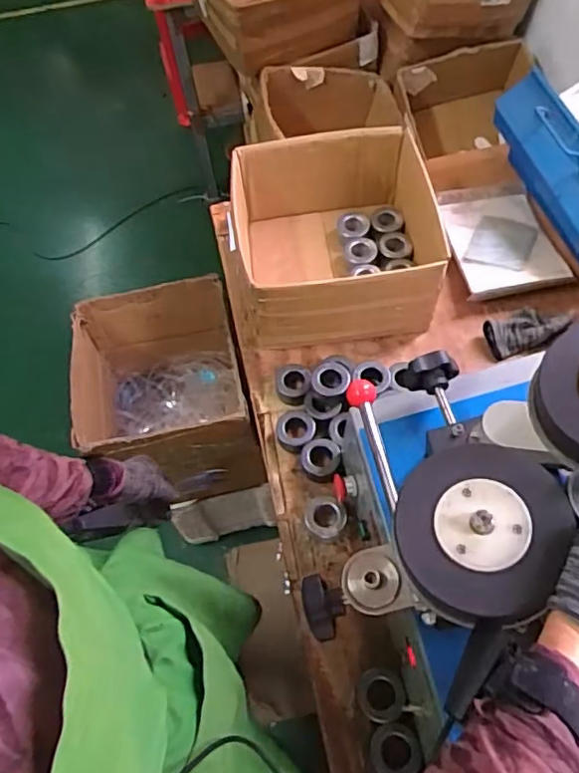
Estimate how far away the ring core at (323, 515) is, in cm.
87.2
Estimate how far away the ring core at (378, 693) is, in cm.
75.1
